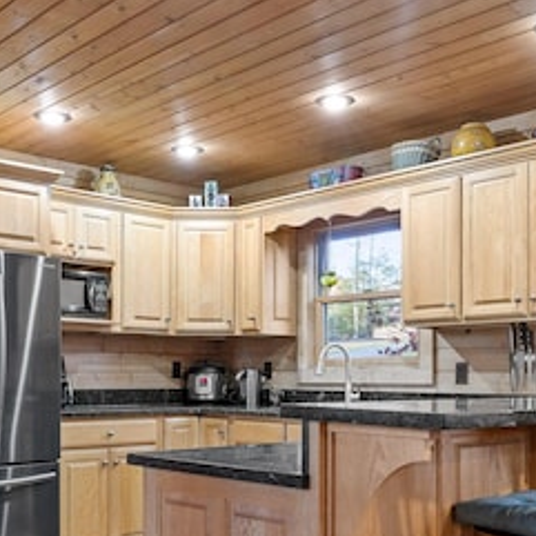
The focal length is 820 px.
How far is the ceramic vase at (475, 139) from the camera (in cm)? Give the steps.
Opposite edges: (449, 147), (494, 136)
Real size ≈ 22.4 cm
Size in pixels = √((494 - 449)² + (147 - 136)²) = 46 px
Distance = focal length × real size / size in pixels = 820 × 22.4 / 46 = 399.3 cm
